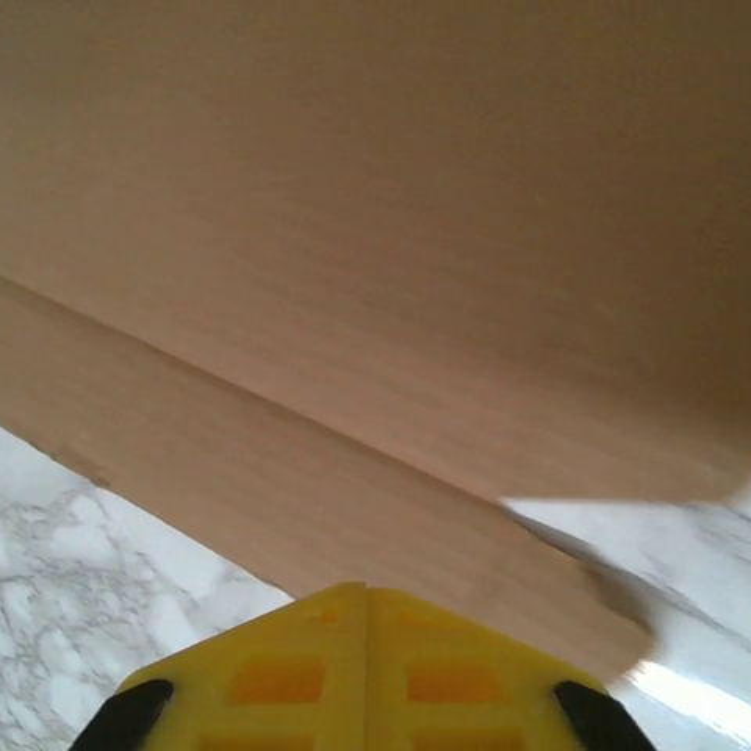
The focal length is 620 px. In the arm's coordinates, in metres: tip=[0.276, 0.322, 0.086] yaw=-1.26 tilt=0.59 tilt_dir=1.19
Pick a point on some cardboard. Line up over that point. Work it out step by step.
Cardboard: at (280, 493)
Going straight down, the gripper lands at: (496, 506)
Gap right in the picture ≈ -0.066 m
Gap up in the picture ≈ -0.004 m
Picture right, in the arm's axes = (cos(yaw), sin(yaw)) = (cos(-1.26), sin(-1.26)) = (0.306, -0.952)
Picture up, in the arm's axes = (-sin(yaw), cos(yaw)) = (0.952, 0.306)
Move = gap right × picture right + gap up × picture up = -0.066 × (0.306, -0.952) + (-0.004) × (0.952, 0.306) = (-0.024, 0.062) m
Goal = tip + move = (0.276, 0.322) + (-0.024, 0.062) = (0.252, 0.384) m
Length of the move = √((-0.024)² + 0.062²) = 0.066 m
Lined up before moving (within 0.02 m)? 0.066 ≥ 0.02, so no
